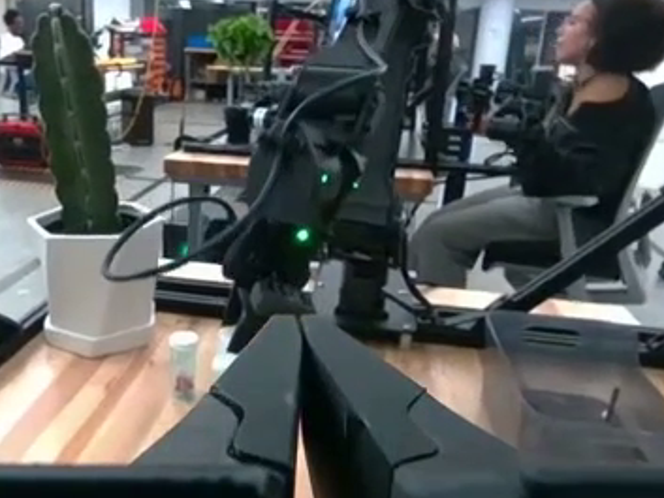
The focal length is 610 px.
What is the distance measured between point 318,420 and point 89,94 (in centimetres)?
58.7

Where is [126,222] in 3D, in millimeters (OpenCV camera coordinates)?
(-233, -30, 668)

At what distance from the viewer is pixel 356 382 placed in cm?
7.9

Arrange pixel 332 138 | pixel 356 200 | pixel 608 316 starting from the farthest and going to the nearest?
pixel 608 316 > pixel 356 200 > pixel 332 138

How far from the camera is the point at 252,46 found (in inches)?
95.39

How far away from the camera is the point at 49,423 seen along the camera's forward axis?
1.713ft

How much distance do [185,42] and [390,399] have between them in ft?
16.310

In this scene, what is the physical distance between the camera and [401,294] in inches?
31.69

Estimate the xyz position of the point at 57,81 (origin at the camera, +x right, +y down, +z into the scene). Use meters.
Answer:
(-0.273, -0.167, 0.573)

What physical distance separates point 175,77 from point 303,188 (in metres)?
4.593

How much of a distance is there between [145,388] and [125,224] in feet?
0.614

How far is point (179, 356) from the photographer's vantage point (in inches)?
22.54

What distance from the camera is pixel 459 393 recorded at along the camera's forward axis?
0.650 metres

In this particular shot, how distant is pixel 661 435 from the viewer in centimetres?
46.8

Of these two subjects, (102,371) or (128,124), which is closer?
(102,371)

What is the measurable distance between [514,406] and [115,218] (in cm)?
43.3

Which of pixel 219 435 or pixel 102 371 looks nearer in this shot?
pixel 219 435

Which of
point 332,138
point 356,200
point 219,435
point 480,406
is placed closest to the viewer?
point 219,435

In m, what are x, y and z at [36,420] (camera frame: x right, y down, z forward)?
(-0.268, 0.156, 0.526)

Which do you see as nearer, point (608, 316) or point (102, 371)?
point (102, 371)

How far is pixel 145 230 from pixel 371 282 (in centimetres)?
27.7

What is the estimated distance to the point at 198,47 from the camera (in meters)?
4.641

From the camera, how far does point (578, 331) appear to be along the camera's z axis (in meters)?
0.659
